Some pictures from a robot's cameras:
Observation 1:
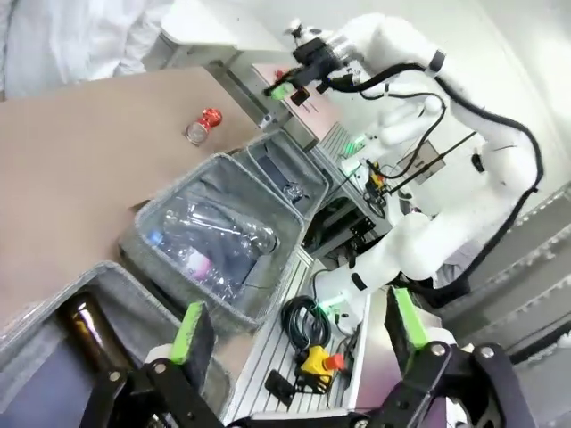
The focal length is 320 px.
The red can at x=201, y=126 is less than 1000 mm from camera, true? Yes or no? yes
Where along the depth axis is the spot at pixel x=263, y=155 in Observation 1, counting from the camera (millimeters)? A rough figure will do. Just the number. 905
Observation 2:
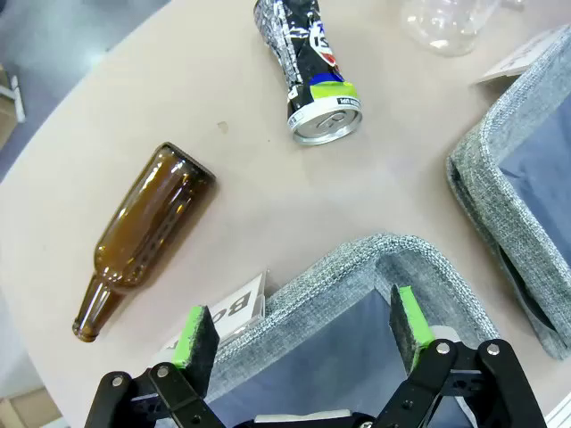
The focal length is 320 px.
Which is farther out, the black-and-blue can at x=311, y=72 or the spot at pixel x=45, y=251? spot at pixel x=45, y=251
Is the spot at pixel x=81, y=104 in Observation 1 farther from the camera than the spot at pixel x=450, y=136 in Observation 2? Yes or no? yes
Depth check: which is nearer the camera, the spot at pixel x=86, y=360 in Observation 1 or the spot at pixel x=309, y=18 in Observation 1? spot at pixel x=86, y=360 in Observation 1
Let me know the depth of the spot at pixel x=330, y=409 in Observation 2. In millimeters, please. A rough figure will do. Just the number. 229
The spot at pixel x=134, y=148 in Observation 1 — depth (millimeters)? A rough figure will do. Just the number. 558
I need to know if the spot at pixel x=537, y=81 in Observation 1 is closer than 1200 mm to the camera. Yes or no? no
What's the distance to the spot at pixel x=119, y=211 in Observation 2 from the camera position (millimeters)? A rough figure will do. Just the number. 228
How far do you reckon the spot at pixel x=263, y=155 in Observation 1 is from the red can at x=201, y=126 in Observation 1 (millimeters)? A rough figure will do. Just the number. 261
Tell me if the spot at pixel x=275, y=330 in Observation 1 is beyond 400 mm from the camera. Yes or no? yes
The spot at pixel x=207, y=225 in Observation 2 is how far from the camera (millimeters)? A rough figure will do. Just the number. 263
